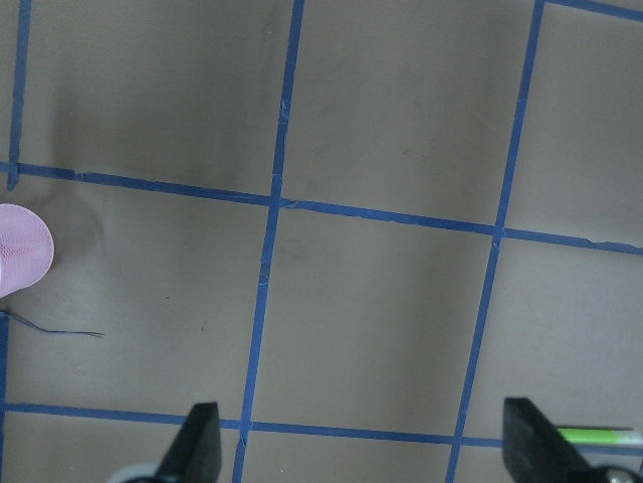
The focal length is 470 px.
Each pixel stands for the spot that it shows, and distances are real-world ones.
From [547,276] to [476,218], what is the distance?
0.341ft

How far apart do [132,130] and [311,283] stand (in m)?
0.23

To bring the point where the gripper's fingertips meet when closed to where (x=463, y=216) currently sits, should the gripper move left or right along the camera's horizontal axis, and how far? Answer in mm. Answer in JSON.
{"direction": "right", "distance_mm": 135}

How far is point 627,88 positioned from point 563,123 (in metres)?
0.08

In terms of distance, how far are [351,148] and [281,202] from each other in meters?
0.09

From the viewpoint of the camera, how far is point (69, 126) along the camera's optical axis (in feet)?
1.44

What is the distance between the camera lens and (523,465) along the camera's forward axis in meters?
0.13

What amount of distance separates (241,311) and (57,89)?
27.3cm

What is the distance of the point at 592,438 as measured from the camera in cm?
54.1

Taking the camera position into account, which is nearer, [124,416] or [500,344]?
[124,416]

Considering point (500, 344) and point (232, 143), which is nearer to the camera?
point (232, 143)

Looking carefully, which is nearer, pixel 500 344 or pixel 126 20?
pixel 126 20

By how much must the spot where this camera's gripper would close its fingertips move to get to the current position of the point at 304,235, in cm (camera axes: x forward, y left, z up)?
(31.5, 3.1, 6.3)

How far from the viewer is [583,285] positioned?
0.51 metres

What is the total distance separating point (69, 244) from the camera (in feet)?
1.49

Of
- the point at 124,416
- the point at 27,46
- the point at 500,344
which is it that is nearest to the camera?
the point at 27,46

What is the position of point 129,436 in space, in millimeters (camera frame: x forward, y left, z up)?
(487, 203, -203)

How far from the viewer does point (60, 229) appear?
0.45m

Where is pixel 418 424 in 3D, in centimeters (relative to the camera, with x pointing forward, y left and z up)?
(51.8, -10.5, -20.2)

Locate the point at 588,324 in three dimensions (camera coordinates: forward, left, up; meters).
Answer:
(0.521, -0.296, -0.093)

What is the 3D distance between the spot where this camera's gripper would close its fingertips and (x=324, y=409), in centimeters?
36.6

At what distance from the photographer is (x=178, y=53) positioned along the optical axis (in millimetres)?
438

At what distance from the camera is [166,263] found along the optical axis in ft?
1.53

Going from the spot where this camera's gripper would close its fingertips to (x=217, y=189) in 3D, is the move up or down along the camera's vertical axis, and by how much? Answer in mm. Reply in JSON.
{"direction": "up", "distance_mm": 109}

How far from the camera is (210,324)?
0.48 meters

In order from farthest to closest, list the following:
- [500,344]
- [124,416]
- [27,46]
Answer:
1. [500,344]
2. [124,416]
3. [27,46]

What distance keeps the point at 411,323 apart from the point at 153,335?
26.8 centimetres
